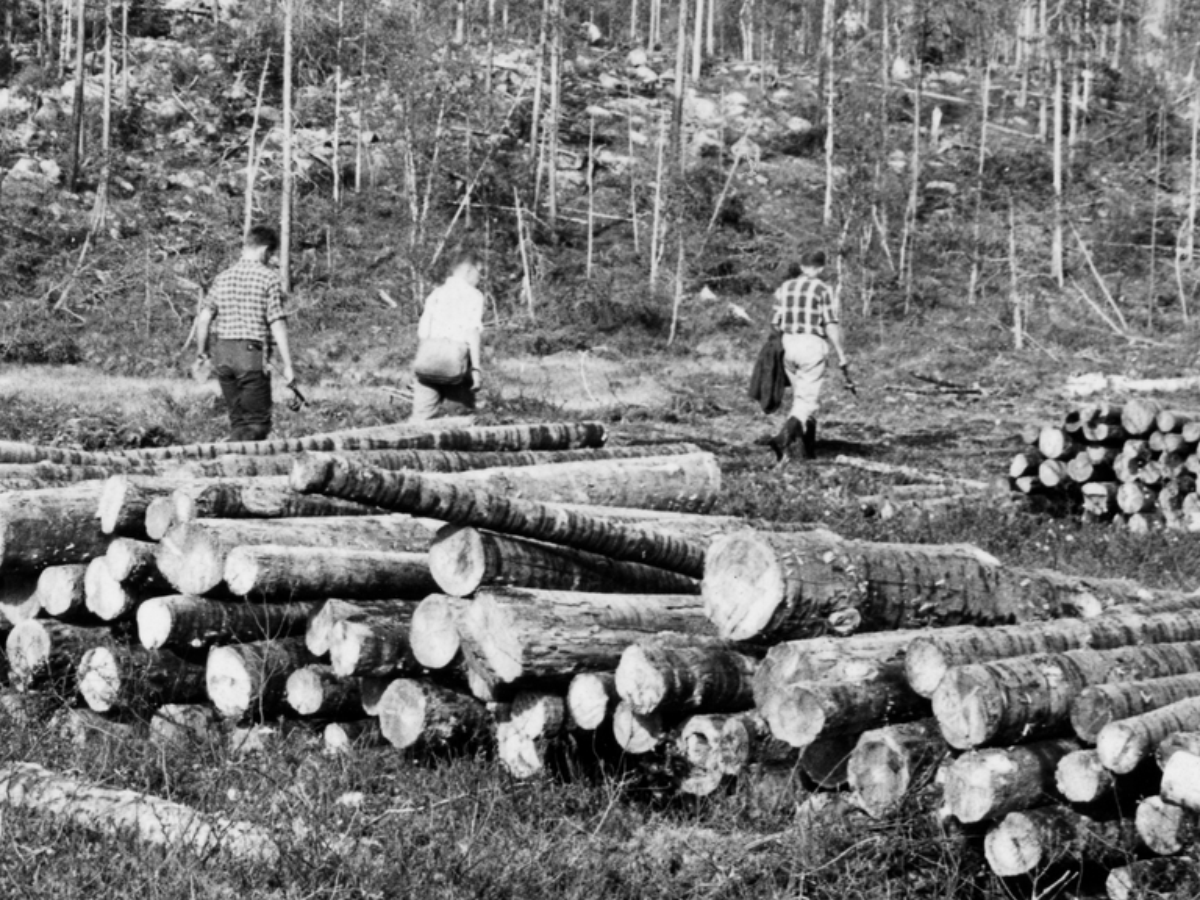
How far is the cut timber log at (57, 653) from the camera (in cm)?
583.2
